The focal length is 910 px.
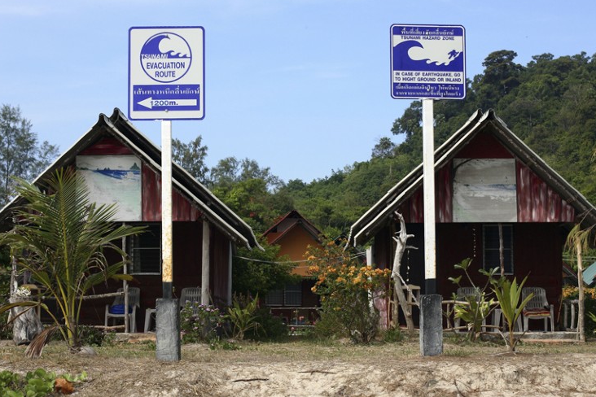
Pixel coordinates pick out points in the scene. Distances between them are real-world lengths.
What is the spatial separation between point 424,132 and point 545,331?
9.58m

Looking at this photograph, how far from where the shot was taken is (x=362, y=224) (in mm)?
21042

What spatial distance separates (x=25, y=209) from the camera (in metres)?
20.2

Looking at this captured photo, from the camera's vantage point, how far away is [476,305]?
50.7 feet

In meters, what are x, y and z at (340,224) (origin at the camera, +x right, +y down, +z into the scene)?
(2.66, 1.60, 56.84)

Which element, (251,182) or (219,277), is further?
(251,182)

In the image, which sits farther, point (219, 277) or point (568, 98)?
point (568, 98)

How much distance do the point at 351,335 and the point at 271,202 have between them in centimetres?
4274

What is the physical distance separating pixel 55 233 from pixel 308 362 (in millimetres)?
4558

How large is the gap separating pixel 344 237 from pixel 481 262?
10.2 metres

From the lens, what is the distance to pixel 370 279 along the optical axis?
752 inches

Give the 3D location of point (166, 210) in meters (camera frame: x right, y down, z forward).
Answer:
(-1.91, 0.17, 13.30)

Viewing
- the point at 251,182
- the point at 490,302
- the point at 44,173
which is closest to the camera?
the point at 490,302

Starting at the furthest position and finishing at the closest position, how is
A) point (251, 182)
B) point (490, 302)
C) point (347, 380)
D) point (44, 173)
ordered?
point (251, 182), point (44, 173), point (490, 302), point (347, 380)

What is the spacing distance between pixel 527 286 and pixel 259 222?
103ft

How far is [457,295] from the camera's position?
2133cm

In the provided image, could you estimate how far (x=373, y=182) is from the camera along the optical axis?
69.7 meters

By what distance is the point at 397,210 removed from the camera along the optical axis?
67.4 ft

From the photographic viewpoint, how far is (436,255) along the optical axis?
22.2m

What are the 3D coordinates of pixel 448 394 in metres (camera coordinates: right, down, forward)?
(1.76, 2.29, 10.69)

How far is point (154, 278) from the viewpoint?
22065mm

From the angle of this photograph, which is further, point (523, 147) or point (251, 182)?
point (251, 182)

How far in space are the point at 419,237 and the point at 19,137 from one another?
175 feet
